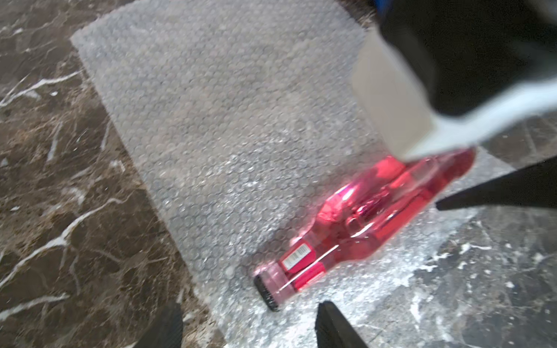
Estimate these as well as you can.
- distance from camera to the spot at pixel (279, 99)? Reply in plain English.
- That's 0.280m.
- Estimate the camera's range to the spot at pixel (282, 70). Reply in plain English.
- The camera is 0.293m from the spot at pixel (282, 70).
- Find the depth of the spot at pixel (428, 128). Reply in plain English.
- Around 0.055m.
